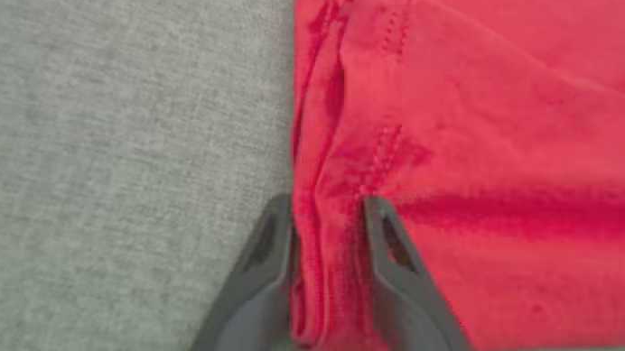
camera depth of the spot at <125, 217> ... 10cm
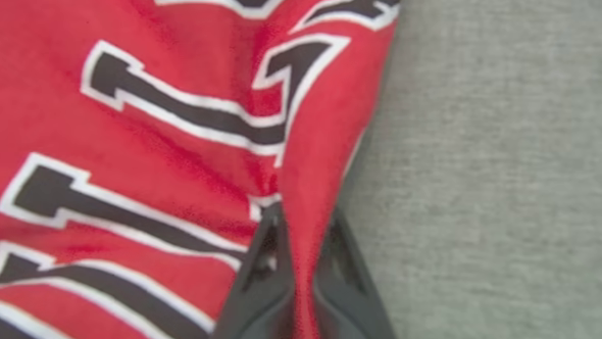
camera depth of the spot at <7, 305> ... 8cm
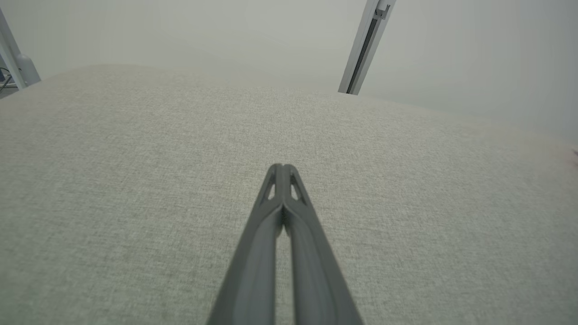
camera depth of the spot at <404, 109> ... 37cm
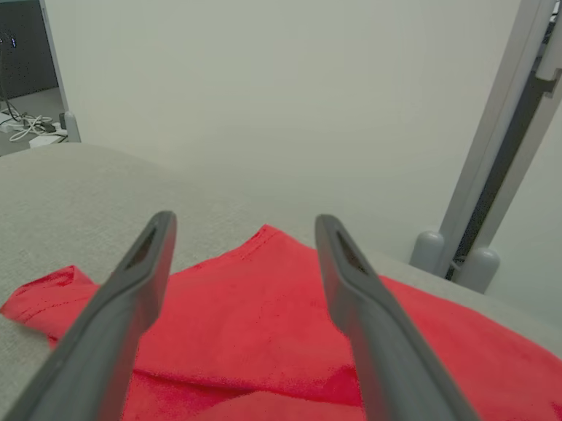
camera depth of the spot at <221, 1> ... 60cm
